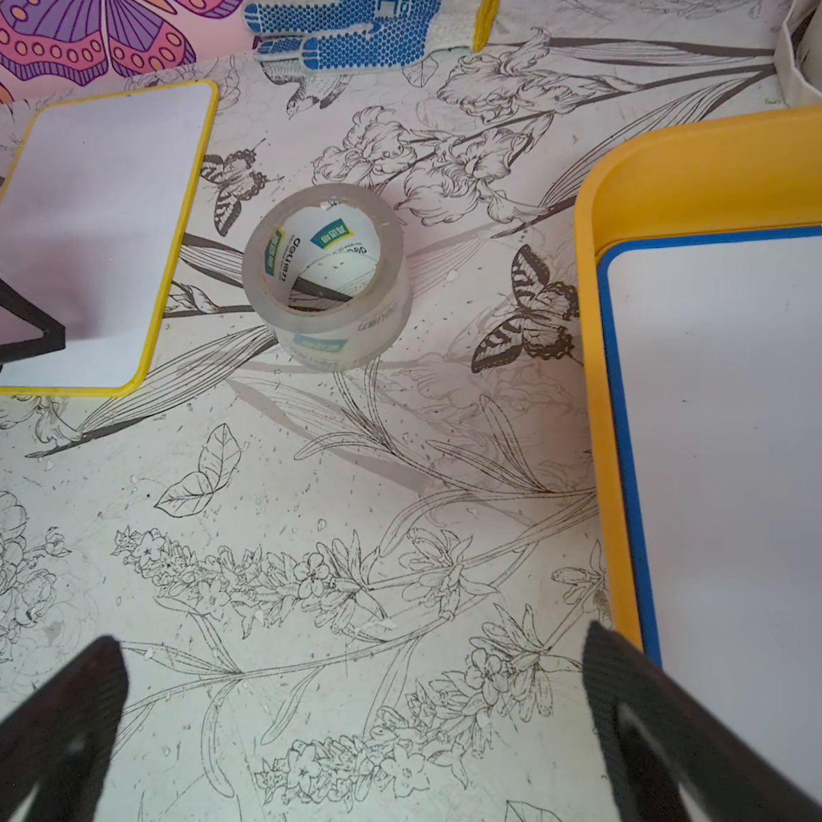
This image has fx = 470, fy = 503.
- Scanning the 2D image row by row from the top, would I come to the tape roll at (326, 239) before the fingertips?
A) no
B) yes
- B
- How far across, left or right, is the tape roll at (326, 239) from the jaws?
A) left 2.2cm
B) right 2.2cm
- A
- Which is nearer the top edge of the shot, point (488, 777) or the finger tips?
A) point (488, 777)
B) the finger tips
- B
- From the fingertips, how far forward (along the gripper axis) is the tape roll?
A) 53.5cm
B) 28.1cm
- B
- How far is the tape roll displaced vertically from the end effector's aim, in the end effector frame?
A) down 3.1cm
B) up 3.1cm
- B
